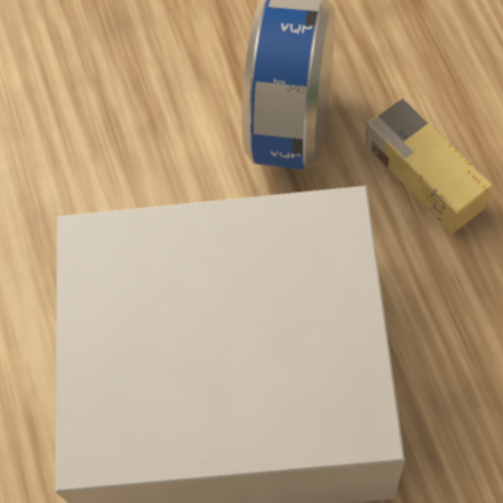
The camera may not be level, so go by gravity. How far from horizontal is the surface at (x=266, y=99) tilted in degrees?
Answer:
46°
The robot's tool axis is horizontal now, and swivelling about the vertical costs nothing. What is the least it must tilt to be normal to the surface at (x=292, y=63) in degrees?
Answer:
69°
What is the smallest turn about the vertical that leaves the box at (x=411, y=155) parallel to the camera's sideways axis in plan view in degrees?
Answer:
52°
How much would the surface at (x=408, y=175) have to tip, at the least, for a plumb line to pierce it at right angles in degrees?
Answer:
90°
